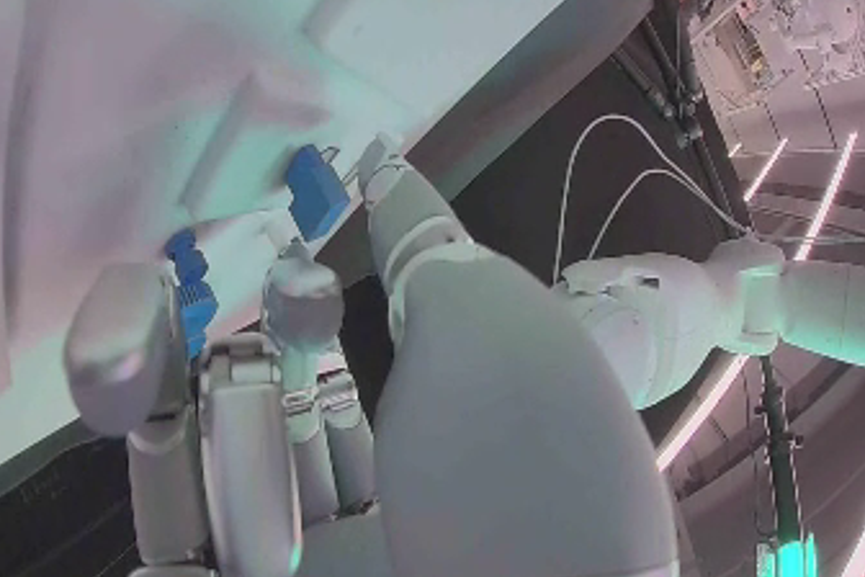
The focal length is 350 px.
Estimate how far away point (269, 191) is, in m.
0.141
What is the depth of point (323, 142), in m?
0.142
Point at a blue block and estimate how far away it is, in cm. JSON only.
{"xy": [320, 197], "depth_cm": 12.8}
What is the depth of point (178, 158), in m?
0.092
